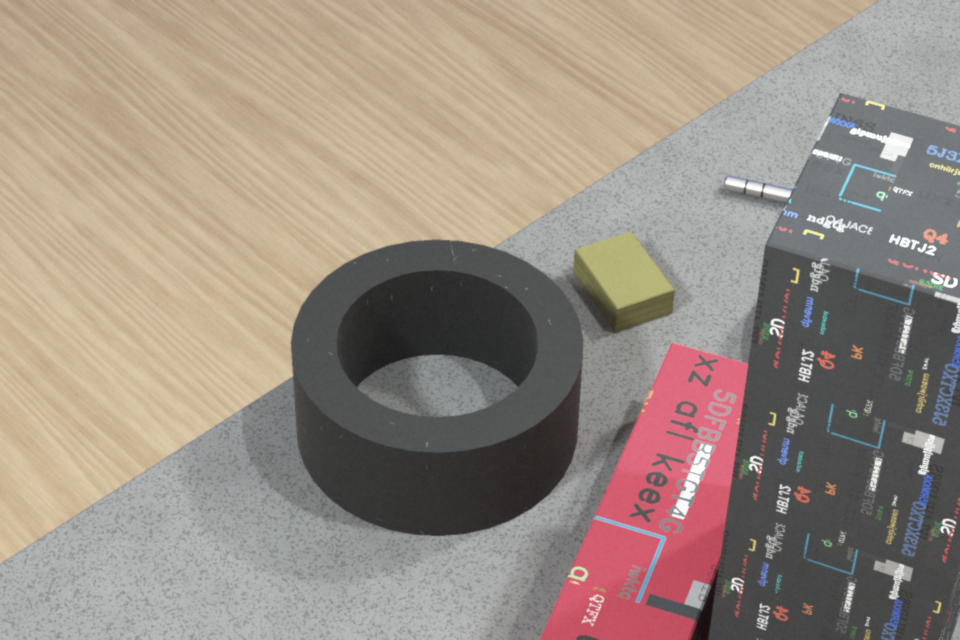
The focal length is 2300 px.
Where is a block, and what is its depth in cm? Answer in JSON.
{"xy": [623, 281], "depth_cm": 93.6}
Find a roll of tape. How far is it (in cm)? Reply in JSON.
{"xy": [428, 453], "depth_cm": 82.8}
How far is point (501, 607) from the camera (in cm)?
83.9
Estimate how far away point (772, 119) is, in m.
1.03
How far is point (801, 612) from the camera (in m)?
0.75
